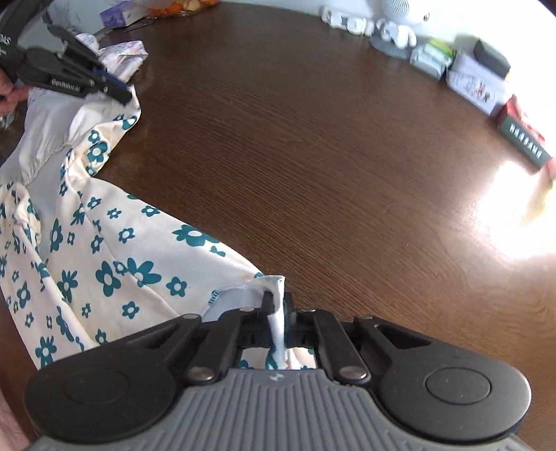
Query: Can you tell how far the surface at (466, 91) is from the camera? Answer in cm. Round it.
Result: Approximately 27 cm
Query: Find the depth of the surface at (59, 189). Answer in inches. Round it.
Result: Approximately 7 in
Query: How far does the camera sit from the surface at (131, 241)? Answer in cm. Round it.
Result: Approximately 17 cm
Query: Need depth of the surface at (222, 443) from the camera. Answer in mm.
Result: Approximately 35 mm
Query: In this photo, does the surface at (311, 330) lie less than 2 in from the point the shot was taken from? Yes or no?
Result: No
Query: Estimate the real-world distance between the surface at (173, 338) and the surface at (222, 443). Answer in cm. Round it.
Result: Approximately 4 cm
